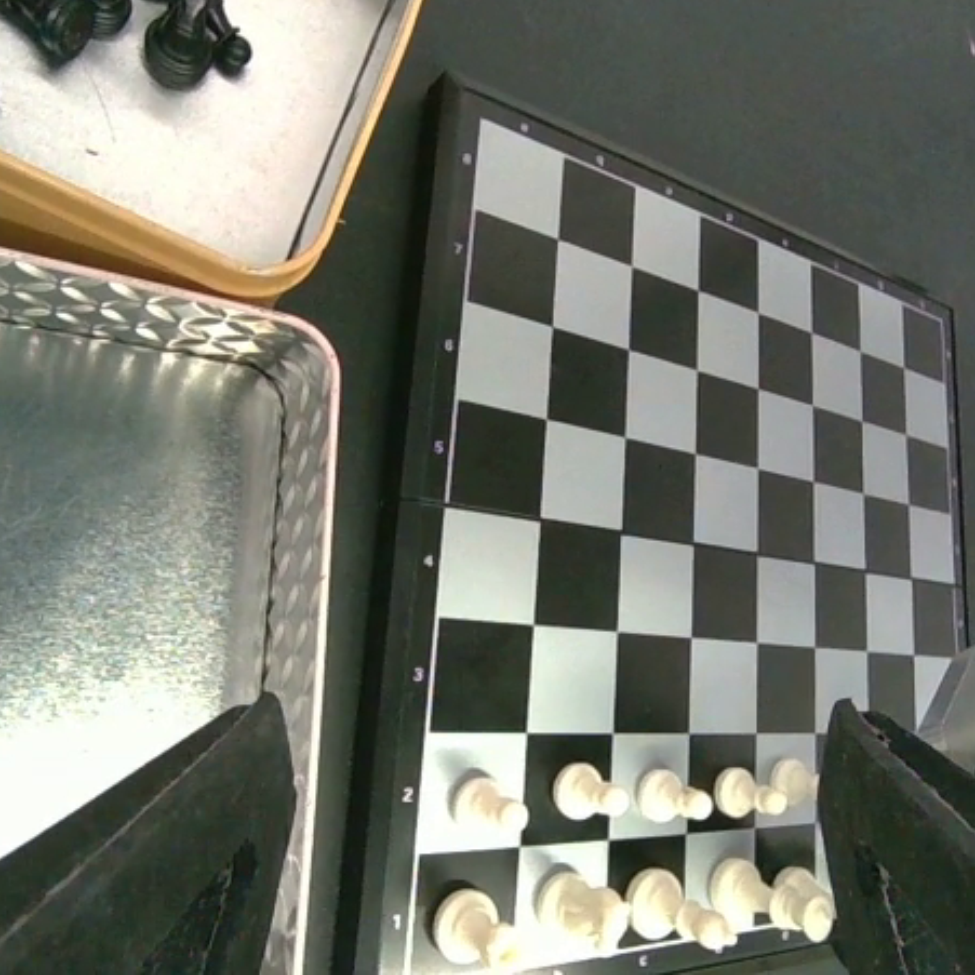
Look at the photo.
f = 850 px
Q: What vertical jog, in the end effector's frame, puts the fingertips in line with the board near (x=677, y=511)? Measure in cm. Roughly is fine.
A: down by 7cm
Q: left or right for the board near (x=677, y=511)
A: right
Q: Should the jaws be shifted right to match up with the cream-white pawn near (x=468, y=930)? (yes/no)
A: no
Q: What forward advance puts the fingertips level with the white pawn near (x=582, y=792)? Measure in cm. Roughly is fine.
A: 11cm
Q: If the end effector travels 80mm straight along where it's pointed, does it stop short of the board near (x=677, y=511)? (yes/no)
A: yes
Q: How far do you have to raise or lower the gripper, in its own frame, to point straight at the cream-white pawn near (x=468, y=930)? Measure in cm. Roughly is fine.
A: down by 13cm
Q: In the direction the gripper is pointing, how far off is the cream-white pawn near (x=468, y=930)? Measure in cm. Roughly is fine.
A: 7cm
